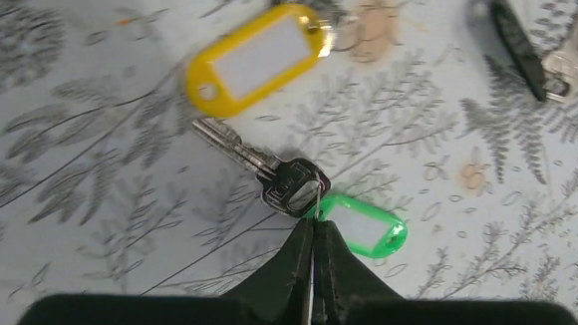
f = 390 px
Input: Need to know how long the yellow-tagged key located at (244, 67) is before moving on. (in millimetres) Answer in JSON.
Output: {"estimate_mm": 49}
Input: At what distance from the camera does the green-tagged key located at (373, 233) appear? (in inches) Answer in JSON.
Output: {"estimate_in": 6.4}
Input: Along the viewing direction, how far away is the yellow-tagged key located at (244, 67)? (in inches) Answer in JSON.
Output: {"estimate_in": 4.9}
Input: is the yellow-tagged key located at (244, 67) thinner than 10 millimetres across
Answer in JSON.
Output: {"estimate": false}
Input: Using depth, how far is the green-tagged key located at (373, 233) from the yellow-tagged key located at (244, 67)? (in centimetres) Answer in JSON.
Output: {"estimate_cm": 8.3}
